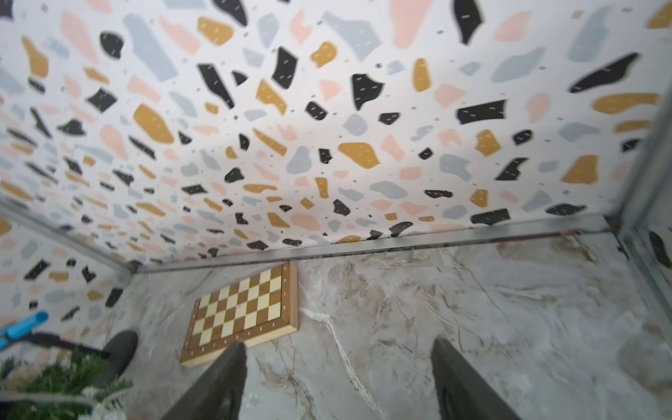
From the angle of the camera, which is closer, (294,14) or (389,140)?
(294,14)

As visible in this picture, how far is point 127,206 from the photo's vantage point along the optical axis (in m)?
0.595

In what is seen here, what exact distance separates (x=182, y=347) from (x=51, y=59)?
507 mm

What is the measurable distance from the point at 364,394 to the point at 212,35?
1.528 ft

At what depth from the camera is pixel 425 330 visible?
0.379 m

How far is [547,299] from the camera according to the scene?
0.339 meters

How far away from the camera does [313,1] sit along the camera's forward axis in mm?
254

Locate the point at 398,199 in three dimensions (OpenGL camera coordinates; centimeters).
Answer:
(10.7, 1.7, -44.1)

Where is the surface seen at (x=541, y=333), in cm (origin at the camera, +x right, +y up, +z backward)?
(25.7, -14.3, -32.2)

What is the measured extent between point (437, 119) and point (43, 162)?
73.0 cm

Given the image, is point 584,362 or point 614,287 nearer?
point 584,362

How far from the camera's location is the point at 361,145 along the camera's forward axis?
37.2 centimetres

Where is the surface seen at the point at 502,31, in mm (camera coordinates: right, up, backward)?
(161, 161, -246)

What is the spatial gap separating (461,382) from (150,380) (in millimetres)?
687

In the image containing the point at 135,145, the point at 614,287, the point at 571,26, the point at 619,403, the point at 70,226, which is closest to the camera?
the point at 571,26

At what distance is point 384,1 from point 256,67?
0.160 metres

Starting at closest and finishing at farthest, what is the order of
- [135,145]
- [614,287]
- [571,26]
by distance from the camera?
[571,26] < [614,287] < [135,145]

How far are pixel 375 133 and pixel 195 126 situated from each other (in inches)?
10.68

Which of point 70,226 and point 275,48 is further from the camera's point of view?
point 70,226

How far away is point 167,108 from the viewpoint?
378 millimetres

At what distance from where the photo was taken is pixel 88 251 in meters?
0.767

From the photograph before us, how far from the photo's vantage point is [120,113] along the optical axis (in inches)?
15.72

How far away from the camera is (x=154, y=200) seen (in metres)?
0.562
